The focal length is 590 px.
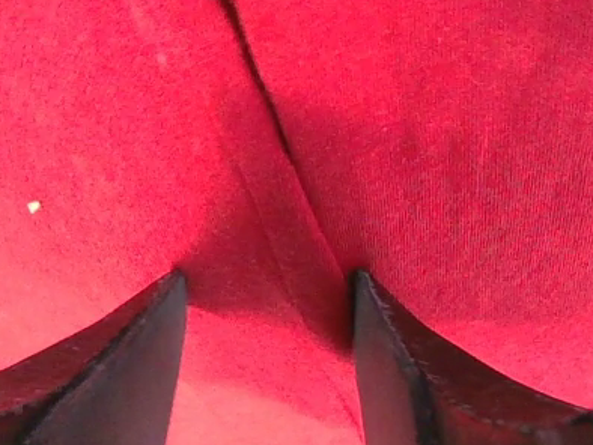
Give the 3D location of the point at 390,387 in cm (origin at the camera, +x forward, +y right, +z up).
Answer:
(9.2, 1.4, -2.5)

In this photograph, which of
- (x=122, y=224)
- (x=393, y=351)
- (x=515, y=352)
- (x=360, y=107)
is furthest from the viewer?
(x=515, y=352)

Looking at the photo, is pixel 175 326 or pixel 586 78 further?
pixel 175 326

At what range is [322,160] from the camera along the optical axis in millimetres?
123

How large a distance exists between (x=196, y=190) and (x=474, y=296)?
0.239ft

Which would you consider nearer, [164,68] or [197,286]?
[164,68]

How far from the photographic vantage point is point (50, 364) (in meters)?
0.088

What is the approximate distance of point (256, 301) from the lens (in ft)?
0.490

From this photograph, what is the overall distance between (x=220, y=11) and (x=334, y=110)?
29 mm

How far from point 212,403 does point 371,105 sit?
0.362 feet

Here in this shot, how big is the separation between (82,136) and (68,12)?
0.087 ft

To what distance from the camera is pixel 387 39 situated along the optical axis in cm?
10.5

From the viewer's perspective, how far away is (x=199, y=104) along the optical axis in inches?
4.50

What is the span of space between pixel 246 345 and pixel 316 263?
0.037 m

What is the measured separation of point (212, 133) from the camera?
0.118 m

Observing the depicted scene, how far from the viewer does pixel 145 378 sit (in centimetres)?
10.8

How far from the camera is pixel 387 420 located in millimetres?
93

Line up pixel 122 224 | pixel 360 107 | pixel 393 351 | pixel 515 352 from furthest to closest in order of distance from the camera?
pixel 515 352
pixel 122 224
pixel 360 107
pixel 393 351

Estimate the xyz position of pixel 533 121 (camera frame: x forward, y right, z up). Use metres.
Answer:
(0.114, 0.046, 0.020)

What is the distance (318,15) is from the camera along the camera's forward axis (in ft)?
0.337

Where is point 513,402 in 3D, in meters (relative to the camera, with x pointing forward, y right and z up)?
(0.072, 0.026, -0.022)

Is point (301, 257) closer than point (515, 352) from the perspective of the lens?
Yes
